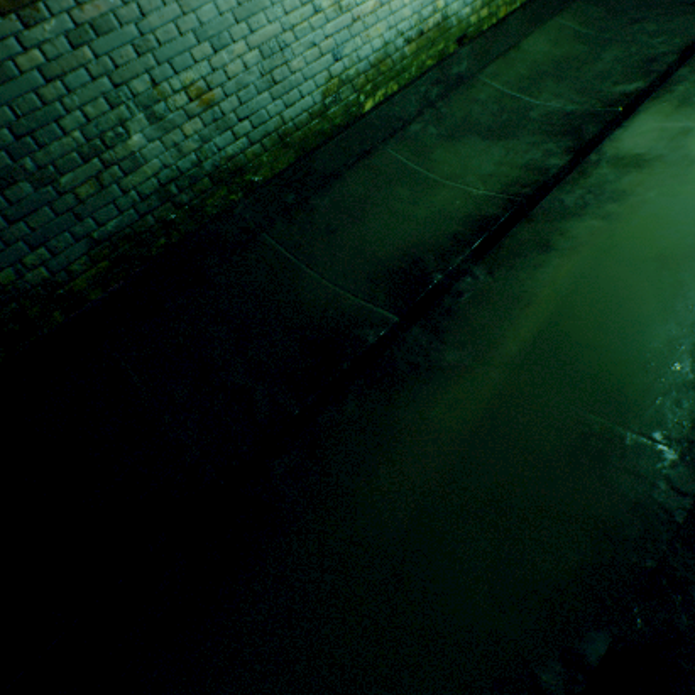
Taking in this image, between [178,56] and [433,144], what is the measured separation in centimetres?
202

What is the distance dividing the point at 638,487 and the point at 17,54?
361cm

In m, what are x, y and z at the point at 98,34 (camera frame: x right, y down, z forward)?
(-1.45, -1.83, 2.95)

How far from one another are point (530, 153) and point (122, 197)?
9.44ft

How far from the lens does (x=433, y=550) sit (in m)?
2.21

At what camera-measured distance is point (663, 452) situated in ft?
6.89

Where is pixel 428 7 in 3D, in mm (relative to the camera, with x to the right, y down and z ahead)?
(696, -2902, 4238)

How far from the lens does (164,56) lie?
320 centimetres

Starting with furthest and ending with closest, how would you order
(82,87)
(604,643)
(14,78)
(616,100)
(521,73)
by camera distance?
(521,73) > (616,100) > (82,87) > (14,78) > (604,643)

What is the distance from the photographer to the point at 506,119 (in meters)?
4.24

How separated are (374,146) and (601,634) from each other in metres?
3.55

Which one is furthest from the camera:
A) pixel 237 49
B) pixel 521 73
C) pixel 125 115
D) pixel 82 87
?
pixel 521 73

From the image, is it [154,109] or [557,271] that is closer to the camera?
[557,271]

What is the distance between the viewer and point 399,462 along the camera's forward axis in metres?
2.56

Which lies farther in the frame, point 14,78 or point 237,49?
point 237,49

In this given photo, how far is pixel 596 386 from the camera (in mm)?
2414

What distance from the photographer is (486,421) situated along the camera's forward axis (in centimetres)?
252

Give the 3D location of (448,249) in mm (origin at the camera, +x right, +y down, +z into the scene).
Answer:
(650, -637, 3379)

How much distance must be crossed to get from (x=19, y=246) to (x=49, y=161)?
0.52m

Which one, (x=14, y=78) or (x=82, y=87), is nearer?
(x=14, y=78)

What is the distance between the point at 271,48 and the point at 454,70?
178cm

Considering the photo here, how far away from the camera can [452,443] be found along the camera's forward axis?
2.51m

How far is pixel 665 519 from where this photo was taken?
76.5 inches
